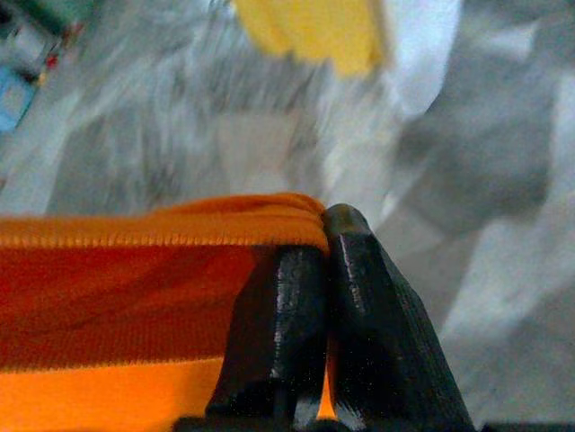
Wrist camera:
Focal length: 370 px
what depth is the surface at (477,143) at
1) 82.5 centimetres
2) 44.1 centimetres
3) 12.6 centimetres
4) 23.5 centimetres
1)
In this image, which is closer: the surface at (193,291) or the surface at (490,247)?
1) the surface at (490,247)
2) the surface at (193,291)
2)
Estimate the distance between the camera and the surface at (490,230).
1) 36.8 centimetres
2) 147.2 centimetres
3) 73.6 centimetres
3)
Depth estimate for the surface at (476,296), please.
1) 40.4 centimetres
2) 68.7 centimetres
3) 116.7 centimetres
4) 23.8 centimetres
2)
Is the surface at (468,336) further away from the camera than the surface at (313,103)?
1) No
2) Yes
1)
